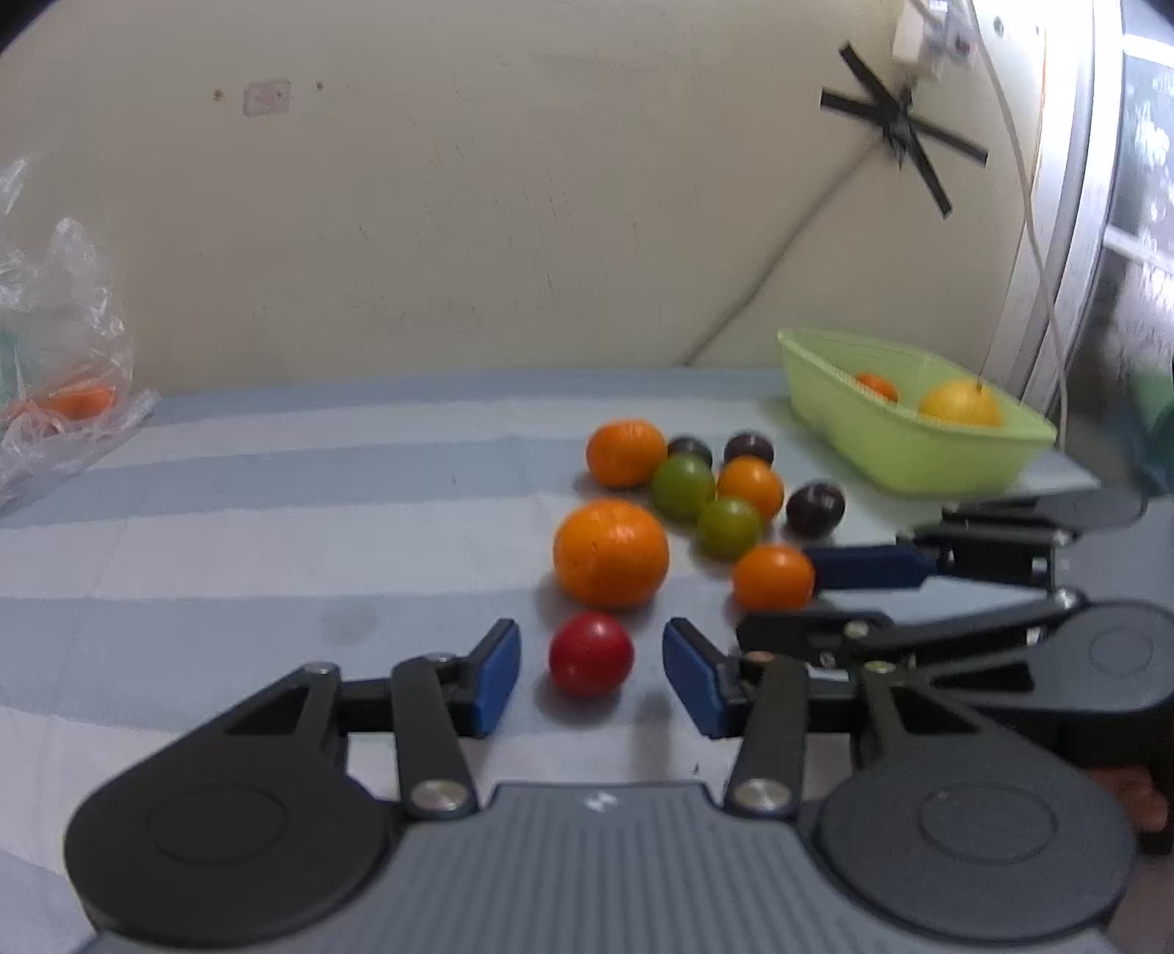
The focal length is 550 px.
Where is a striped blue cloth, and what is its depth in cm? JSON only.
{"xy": [257, 544], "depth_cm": 20.0}
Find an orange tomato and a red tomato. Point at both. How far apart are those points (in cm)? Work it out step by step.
Orange tomato: pixel (750, 486), depth ≈ 22.6 cm
Red tomato: pixel (591, 654), depth ≈ 14.5 cm
Difference in the image plane ≈ 8.2 cm
Depth difference = 22.6 - 14.5 = 8.1 cm
Total distance = sqrt(difference in the image plane^2 + depth difference^2) = sqrt(8.2^2 + 8.1^2) = 11.5 cm
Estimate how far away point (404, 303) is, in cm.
34.6
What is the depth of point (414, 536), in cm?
21.7
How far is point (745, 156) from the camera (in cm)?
34.0
